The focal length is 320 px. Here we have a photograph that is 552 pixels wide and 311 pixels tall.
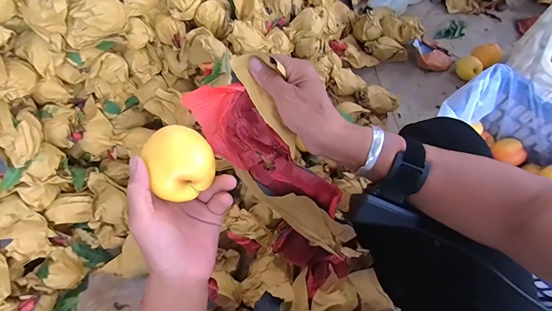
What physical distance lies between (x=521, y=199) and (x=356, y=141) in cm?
16.3

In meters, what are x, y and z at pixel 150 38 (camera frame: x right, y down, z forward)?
(-0.291, -0.272, 0.731)

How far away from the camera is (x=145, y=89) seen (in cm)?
73.7

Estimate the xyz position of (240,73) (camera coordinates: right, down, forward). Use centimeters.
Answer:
(-3.6, -8.3, 32.2)

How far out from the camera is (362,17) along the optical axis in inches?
36.32

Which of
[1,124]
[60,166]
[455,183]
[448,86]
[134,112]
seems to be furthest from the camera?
[448,86]

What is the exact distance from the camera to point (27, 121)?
0.62 meters

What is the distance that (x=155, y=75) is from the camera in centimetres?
74.7

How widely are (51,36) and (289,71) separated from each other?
0.56 metres

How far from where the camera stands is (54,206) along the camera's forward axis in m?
0.68

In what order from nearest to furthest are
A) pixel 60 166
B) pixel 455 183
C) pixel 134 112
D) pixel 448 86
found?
pixel 455 183
pixel 60 166
pixel 134 112
pixel 448 86

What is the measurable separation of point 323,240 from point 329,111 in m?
0.16

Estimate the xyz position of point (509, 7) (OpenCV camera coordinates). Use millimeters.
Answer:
(760, -482, 1026)

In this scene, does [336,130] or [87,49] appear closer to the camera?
[336,130]

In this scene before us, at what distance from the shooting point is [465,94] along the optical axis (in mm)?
640

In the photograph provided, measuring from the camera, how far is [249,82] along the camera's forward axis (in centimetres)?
32.2

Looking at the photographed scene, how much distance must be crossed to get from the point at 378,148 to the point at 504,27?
104.5 cm

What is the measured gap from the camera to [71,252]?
71.8 centimetres

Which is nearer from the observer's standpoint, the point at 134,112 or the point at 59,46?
the point at 59,46

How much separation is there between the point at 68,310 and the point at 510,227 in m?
0.85

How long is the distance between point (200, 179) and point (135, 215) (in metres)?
0.07

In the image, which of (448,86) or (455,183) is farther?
(448,86)

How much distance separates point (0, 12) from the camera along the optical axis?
1.806 feet
